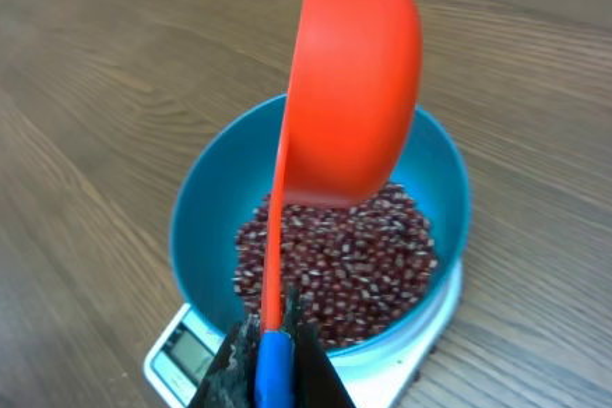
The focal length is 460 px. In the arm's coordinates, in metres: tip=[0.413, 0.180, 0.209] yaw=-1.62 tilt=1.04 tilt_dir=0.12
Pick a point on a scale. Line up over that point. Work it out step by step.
Scale: pixel (375, 369)
Where the gripper would land: below the picture
Offset right in the picture ≈ -0.001 m
Offset up in the picture ≈ 0.032 m
Picture right, in the arm's axes = (cos(yaw), sin(yaw)) = (cos(-1.62), sin(-1.62)) = (-0.049, -0.999)
Picture up, in the arm's axes = (-sin(yaw), cos(yaw)) = (0.999, -0.049)
Move = offset right × picture right + offset up × picture up = -0.001 × (-0.049, -0.999) + 0.032 × (0.999, -0.049) = (0.032, -0.001) m
New position = tip + move = (0.413, 0.180) + (0.032, -0.001) = (0.445, 0.179) m
Length of the move = √(0.032² + (-0.001)²) = 0.032 m
Already lined up (within 0.02 m)? 0.032 ≥ 0.02, so no
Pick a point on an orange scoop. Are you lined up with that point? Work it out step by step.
Orange scoop: pixel (359, 41)
Where the gripper would land: below the picture
Offset right in the picture ≈ 0.024 m
Offset up in the picture ≈ 0.062 m
Picture right, in the arm's axes = (cos(yaw), sin(yaw)) = (cos(-1.62), sin(-1.62)) = (-0.049, -0.999)
Picture up, in the arm's axes = (-sin(yaw), cos(yaw)) = (0.999, -0.049)
Move = offset right × picture right + offset up × picture up = 0.024 × (-0.049, -0.999) + 0.062 × (0.999, -0.049) = (0.061, -0.027) m
New position = tip + move = (0.413, 0.180) + (0.061, -0.027) = (0.474, 0.153) m
Length of the move = √(0.061² + (-0.027)²) = 0.067 m
Lined up (within 0.02 m)? 0.067 ≥ 0.02, so no
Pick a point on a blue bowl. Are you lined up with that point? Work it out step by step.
Blue bowl: pixel (228, 180)
Where the gripper would land: below the picture
Offset right in the picture ≈ -0.082 m
Offset up in the picture ≈ 0.149 m
Picture right, in the arm's axes = (cos(yaw), sin(yaw)) = (cos(-1.62), sin(-1.62)) = (-0.049, -0.999)
Picture up, in the arm's axes = (-sin(yaw), cos(yaw)) = (0.999, -0.049)
Move = offset right × picture right + offset up × picture up = -0.082 × (-0.049, -0.999) + 0.149 × (0.999, -0.049) = (0.153, 0.075) m
New position = tip + move = (0.413, 0.180) + (0.153, 0.075) = (0.566, 0.255) m
Length of the move = √(0.153² + 0.075²) = 0.170 m
Lined up (within 0.02 m)? 0.170 ≥ 0.02, so no
